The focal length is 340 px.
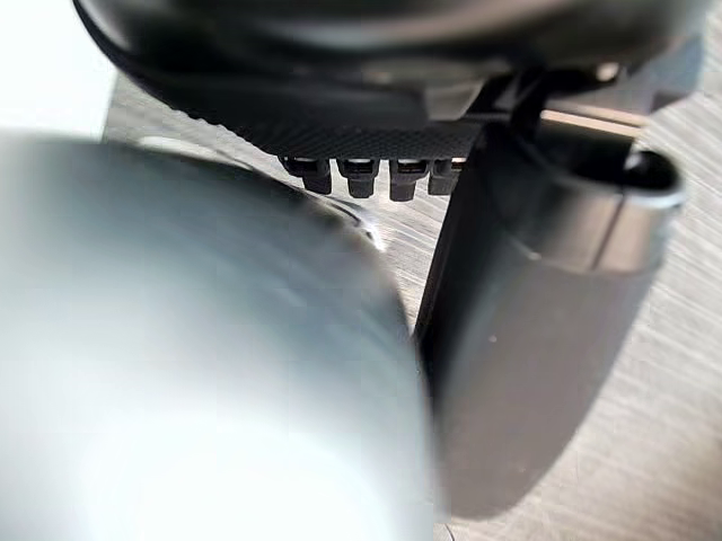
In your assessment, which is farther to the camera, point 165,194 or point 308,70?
point 165,194

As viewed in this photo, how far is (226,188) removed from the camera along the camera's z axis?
0.223ft

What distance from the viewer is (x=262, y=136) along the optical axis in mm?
61

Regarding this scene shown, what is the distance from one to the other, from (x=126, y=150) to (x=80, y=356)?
0.04m

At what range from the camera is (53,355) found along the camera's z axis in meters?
0.05

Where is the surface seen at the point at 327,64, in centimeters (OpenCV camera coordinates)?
(-0.6, -2.6, 3.9)

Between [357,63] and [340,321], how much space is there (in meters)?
0.04

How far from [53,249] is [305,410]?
55mm

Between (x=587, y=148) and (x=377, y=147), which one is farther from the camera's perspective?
(x=377, y=147)

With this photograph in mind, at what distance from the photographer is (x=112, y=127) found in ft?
1.60

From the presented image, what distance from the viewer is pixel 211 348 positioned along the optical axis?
61 mm

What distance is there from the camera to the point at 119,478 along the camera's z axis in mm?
48

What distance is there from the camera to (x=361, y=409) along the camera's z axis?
0.06 m

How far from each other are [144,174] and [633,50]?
77 millimetres

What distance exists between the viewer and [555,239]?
0.129ft

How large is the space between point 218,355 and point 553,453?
5.9 centimetres

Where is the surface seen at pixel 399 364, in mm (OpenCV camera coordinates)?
(4, 14, 63)

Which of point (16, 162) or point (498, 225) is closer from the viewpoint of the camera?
point (498, 225)

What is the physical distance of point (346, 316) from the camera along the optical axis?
2.37 inches

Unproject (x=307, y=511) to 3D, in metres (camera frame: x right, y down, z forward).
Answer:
(-0.011, 0.036, 0.054)

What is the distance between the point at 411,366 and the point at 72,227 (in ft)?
0.23
